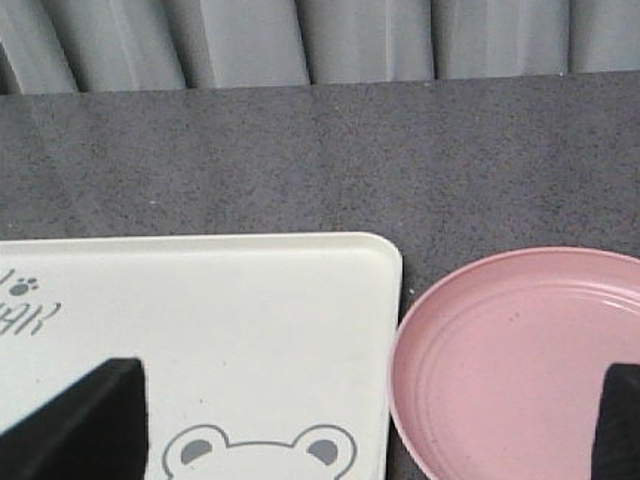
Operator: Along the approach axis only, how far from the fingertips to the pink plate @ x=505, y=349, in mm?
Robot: Still 273 mm.
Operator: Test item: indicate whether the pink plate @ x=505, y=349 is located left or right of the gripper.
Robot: For the pink plate @ x=505, y=349, it's right.
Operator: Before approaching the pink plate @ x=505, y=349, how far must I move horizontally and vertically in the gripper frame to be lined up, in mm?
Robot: Move 78 mm right and 148 mm down.
